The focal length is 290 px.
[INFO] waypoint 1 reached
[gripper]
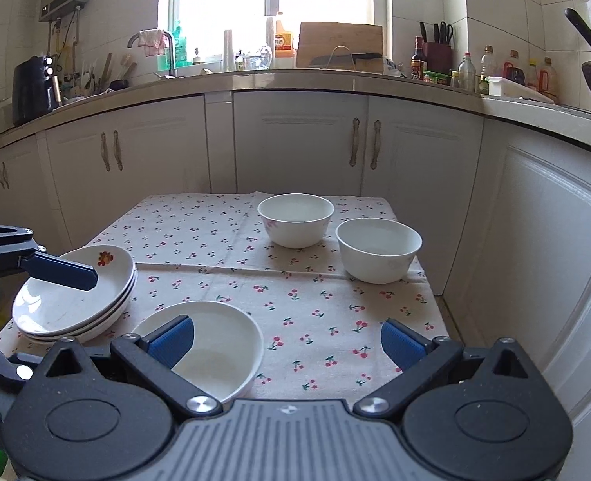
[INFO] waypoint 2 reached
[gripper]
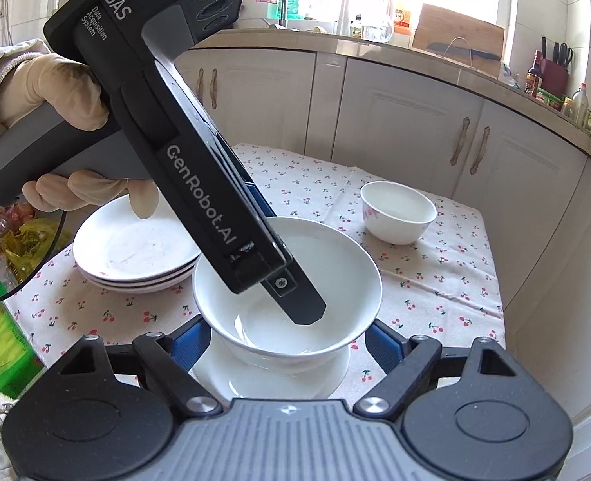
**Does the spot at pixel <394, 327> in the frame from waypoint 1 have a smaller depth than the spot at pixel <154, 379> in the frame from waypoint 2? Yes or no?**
no

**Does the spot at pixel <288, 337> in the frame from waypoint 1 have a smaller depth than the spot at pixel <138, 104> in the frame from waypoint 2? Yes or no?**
no

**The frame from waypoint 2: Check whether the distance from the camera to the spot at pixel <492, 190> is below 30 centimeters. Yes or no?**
no

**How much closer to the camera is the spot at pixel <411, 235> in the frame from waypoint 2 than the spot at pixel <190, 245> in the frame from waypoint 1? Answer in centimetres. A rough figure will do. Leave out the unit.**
8

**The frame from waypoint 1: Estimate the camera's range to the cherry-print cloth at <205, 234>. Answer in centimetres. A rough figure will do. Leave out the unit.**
47

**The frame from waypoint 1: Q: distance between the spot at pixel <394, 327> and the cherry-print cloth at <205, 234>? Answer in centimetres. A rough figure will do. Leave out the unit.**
40

